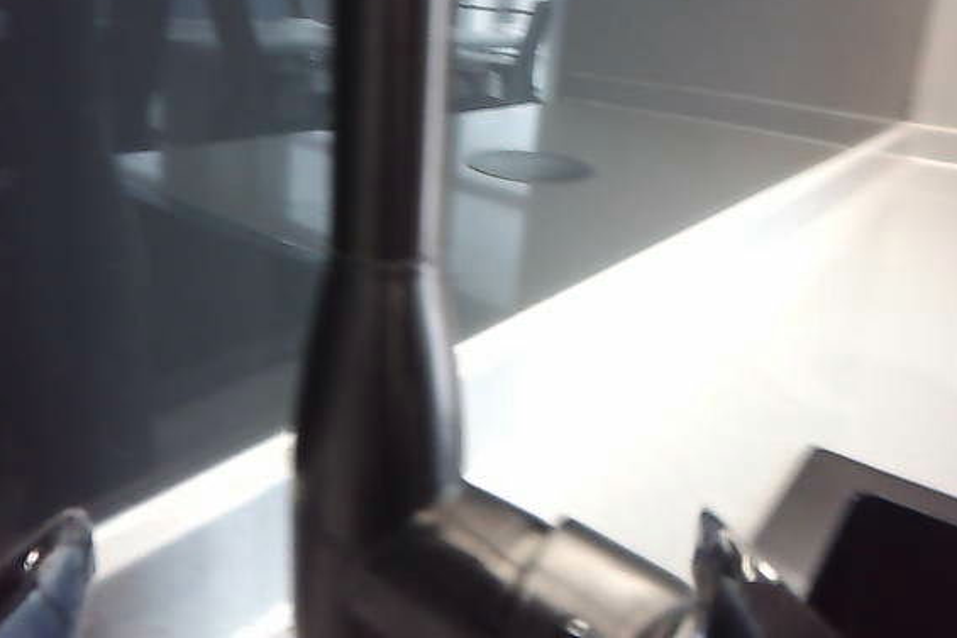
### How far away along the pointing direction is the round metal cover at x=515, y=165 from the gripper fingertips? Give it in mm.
Roughly 266mm.

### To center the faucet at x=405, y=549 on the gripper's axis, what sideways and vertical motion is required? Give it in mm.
3mm to the left / 58mm down.

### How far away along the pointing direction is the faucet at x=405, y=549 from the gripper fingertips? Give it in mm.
Roughly 45mm.

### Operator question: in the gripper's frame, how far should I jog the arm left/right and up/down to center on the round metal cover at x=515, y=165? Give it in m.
0.033m to the right / 0.067m down.

